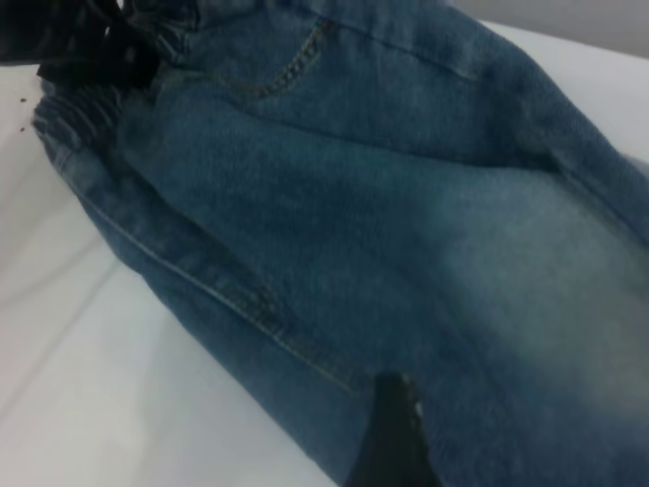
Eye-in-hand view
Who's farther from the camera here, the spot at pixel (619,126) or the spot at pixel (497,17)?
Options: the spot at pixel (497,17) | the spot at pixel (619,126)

the spot at pixel (497,17)

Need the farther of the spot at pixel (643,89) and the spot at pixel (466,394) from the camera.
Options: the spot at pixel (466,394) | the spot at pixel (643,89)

the spot at pixel (643,89)

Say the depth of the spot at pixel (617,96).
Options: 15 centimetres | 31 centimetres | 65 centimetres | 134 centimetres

31 centimetres

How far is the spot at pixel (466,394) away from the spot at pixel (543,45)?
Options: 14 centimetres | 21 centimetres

21 centimetres

